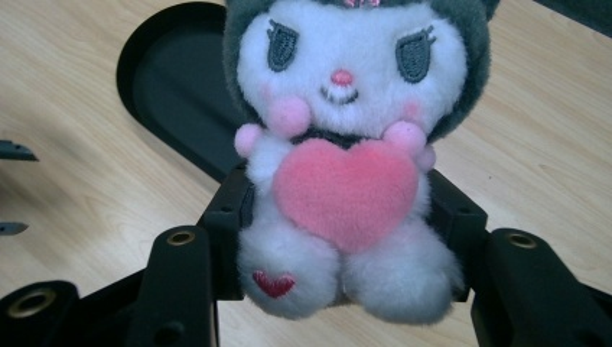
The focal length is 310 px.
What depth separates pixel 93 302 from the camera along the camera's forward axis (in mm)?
61

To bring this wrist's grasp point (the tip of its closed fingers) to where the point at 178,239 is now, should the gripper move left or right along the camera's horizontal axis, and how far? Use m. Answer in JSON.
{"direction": "left", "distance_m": 0.038}

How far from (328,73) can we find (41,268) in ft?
1.190

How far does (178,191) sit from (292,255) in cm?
27.3

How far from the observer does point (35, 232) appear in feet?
1.013

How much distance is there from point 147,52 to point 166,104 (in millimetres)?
69

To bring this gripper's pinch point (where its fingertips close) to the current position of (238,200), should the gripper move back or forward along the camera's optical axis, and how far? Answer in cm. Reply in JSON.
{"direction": "back", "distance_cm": 3.0}

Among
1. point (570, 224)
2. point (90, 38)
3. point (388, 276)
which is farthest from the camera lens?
point (90, 38)

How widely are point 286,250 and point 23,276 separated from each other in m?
0.359

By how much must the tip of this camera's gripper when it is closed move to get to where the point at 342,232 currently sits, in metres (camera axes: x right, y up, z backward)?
(0.000, -0.007, 0.041)

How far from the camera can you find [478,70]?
3.02 inches

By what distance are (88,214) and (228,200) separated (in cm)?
30.3

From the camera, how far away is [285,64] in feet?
0.248

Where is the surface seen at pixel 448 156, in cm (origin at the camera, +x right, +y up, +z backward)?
(14.3, 1.6, -31.3)

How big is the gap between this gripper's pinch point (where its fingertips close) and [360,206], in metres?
0.043

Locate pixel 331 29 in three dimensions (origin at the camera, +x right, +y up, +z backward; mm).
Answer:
(6, 33, -72)

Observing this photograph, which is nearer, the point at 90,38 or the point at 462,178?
the point at 462,178

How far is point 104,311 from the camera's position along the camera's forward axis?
6.2 cm

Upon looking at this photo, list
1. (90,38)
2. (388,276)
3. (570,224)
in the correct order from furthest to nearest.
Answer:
1. (90,38)
2. (570,224)
3. (388,276)

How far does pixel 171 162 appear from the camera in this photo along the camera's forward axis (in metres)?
0.321

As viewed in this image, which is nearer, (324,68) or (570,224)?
(324,68)

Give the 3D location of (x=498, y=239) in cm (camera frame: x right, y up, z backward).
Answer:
(4.3, -1.5, -6.9)

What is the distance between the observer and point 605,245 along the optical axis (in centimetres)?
28.9

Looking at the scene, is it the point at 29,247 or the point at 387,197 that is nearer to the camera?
the point at 387,197

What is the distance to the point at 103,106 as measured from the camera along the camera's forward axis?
1.110 feet

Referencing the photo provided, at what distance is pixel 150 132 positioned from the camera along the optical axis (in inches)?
12.46
